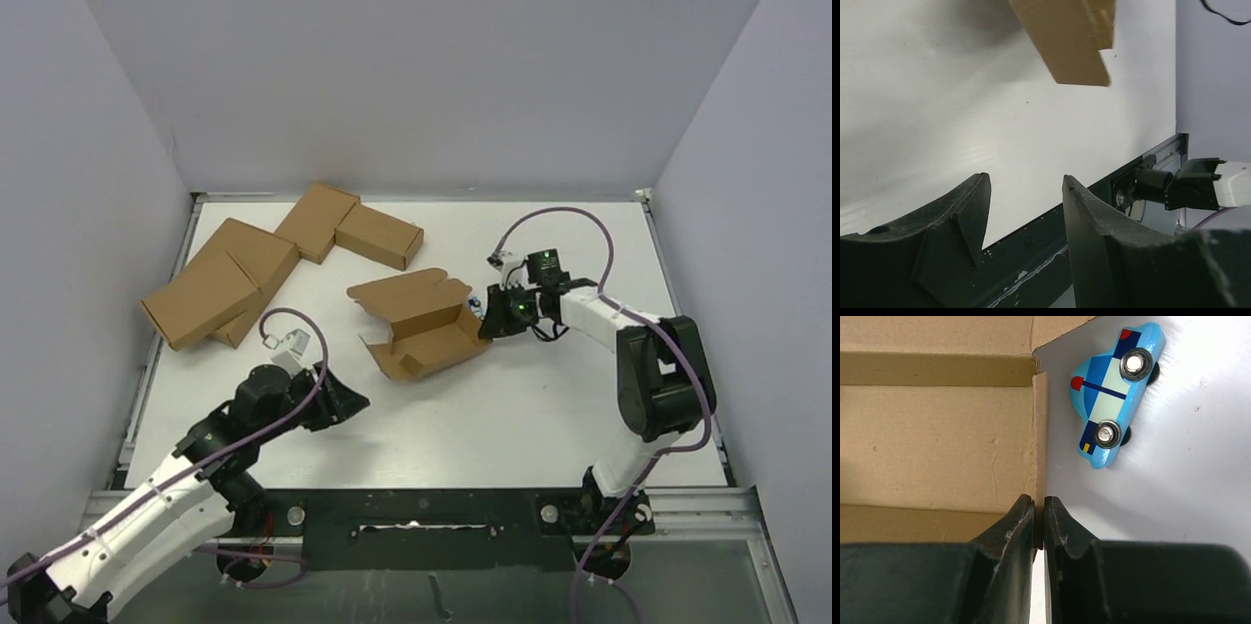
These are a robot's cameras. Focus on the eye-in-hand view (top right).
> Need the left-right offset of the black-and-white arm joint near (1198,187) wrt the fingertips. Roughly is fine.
Roughly 26 centimeters right.
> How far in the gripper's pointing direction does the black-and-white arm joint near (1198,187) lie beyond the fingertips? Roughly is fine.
Something like 14 centimeters.
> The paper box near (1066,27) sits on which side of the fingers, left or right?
Right.
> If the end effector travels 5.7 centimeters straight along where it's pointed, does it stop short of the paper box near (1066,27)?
yes
